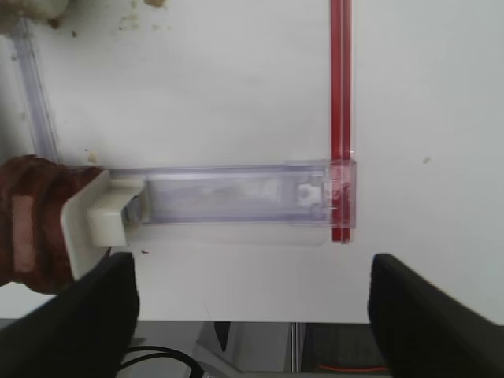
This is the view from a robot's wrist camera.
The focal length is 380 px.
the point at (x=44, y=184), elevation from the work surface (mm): 45
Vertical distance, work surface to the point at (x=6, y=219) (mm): 58
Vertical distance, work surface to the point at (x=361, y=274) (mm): 0
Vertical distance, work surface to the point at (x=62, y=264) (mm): 57
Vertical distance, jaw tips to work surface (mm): 101
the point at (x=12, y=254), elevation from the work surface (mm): 62
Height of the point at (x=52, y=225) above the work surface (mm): 55
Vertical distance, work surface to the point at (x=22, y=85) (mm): 0
